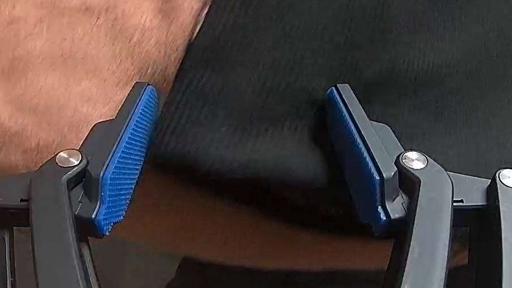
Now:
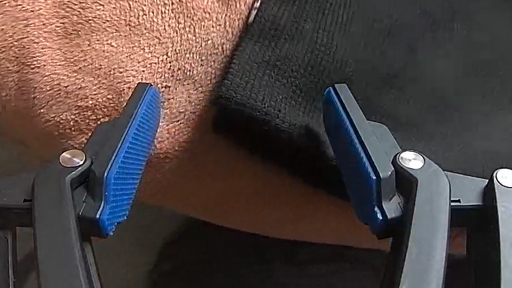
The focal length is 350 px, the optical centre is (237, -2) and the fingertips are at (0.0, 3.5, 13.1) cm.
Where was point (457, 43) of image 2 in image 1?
[468, 15]
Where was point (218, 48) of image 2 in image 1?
[160, 70]
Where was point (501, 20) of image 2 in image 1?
out of view
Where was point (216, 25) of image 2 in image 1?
[158, 44]
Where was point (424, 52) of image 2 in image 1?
[429, 32]
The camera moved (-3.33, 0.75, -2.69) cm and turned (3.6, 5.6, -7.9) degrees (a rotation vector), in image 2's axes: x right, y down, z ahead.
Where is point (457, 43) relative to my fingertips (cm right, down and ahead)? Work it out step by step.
In image 1: (468, 15)
Lens distortion: too large to triangulate
Estimated depth: about 17.7 cm
Right of the camera: about 13.0 cm
Down from the camera: about 2.6 cm
From the fingertips = (right, down, depth) - fingertips = (13.0, 2.6, 17.7) - (0.0, 3.5, 13.1) = (13.0, -0.9, 4.6) cm
Would the fingertips close on that exact spot? no
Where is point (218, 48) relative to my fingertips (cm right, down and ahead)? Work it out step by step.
In image 1: (160, 70)
Lens distortion: small
Without the rotation = (160, 70) rotated by (-3.6, -5.6, 7.9) degrees = (111, 81)
Shift in x = 111 - 218 = -107 px
Pixels from centre = 111 - 237 = -126 px
Depth = (focal length * move right - pixels from centre * move ahead) / shift = (350 * (-3.33) - (-126) * (-2.69)) / (-107) = (-1165.5 - 338.94) / (-107) = -1504.44 / (-107) = 14.1 cm
Right of the camera = (x - centre x) * depth / focal length = (218 - 237) * 14.1 / 350 = -0.8 cm
Down from the camera = (y - centre y) * depth / focal length = (48 - (-2)) * 14.1 / 350 = 2.0 cm
From the fingertips = (right, down, depth) - fingertips = (-0.8, 2.0, 14.1) - (0.0, 3.5, 13.1) = (-0.8, -1.5, 1.0) cm
Would the fingertips close on that exact spot? maybe
